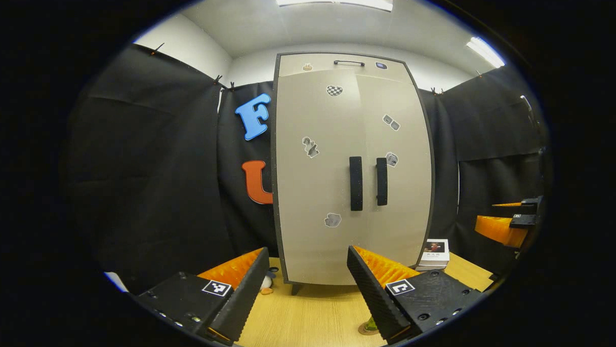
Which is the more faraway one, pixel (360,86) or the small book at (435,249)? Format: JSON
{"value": "small book at (435,249)"}
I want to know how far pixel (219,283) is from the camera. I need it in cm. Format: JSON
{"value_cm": 6.4}
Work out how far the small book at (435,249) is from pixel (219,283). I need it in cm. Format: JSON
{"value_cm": 87.0}
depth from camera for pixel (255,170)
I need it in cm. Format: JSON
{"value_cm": 101.0}
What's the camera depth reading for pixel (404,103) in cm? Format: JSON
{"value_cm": 40.0}
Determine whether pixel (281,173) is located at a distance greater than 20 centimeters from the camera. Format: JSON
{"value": true}
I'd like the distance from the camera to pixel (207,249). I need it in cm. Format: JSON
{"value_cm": 75.1}
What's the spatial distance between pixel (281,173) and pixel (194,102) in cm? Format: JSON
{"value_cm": 81.4}
